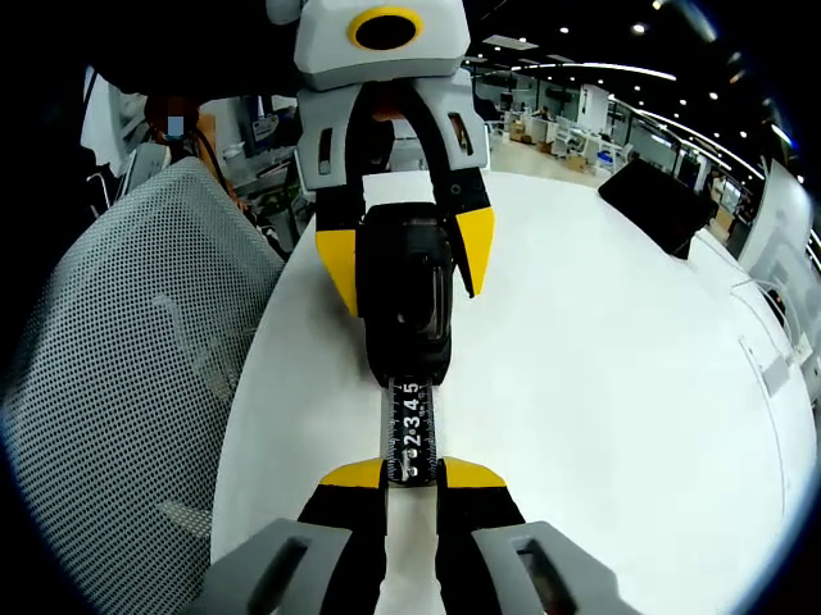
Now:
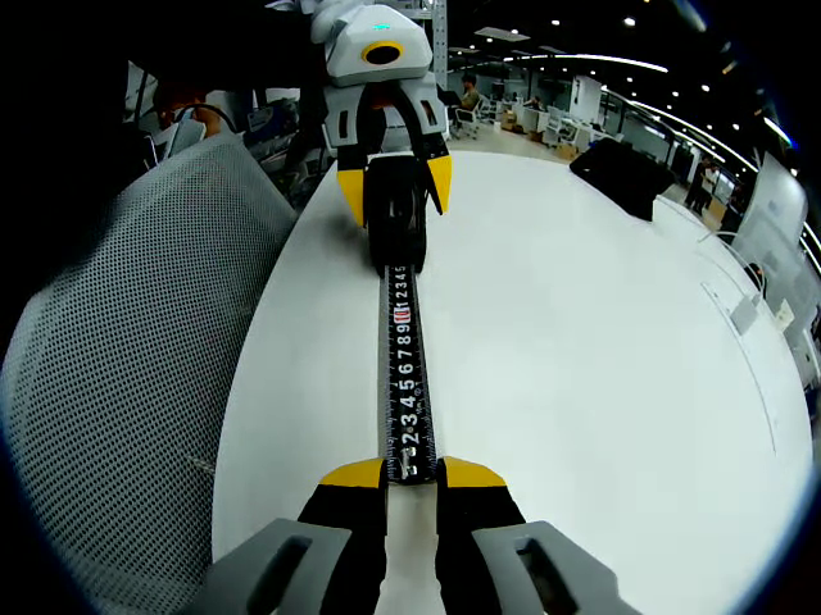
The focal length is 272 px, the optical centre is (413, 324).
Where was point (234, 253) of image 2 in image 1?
[201, 324]
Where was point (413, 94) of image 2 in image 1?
[437, 102]
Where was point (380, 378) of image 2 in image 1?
hidden
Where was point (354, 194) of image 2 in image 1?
[341, 266]
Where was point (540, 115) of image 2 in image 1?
[549, 126]
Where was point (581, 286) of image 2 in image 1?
[633, 378]
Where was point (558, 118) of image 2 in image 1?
[567, 128]
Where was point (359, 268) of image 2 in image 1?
[357, 363]
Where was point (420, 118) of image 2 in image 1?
[446, 142]
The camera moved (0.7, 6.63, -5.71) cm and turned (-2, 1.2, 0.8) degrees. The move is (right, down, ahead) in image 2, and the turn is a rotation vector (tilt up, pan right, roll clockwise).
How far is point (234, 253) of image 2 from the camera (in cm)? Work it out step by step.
Match in image 1: (201, 324)
Lens distortion: too large to triangulate
Estimated depth: about 21.8 cm
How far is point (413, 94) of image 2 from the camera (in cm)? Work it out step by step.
Match in image 1: (437, 102)
Lens distortion: too large to triangulate
Estimated depth: about 15.0 cm
